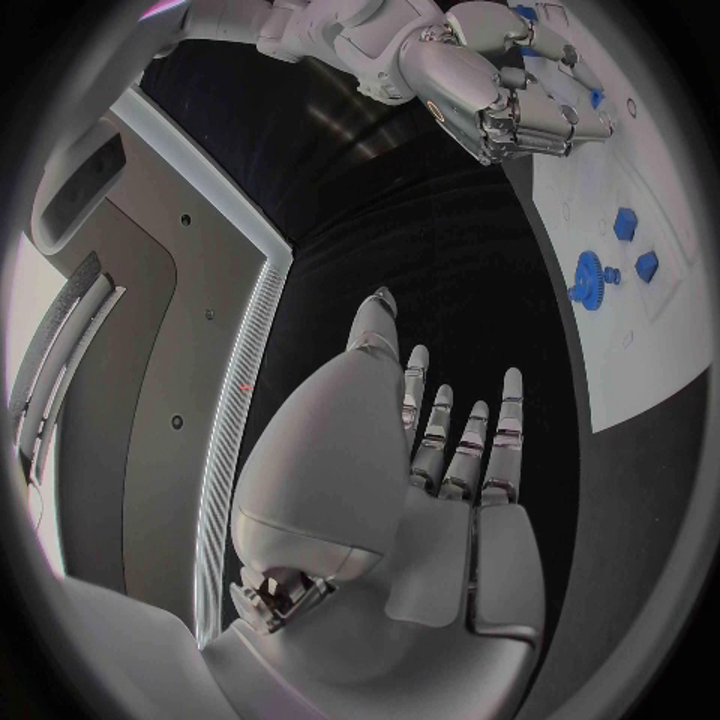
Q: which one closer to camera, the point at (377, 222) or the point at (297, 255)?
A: the point at (377, 222)
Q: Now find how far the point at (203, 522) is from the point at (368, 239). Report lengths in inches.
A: ~75.6 inches
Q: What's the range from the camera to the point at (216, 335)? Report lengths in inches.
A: ~50.0 inches
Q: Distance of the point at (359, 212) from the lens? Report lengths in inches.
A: ~51.6 inches
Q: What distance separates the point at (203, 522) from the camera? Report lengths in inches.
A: ~39.9 inches
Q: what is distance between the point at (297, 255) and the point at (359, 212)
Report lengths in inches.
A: ~27.9 inches
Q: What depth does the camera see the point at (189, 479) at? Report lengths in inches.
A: ~40.9 inches
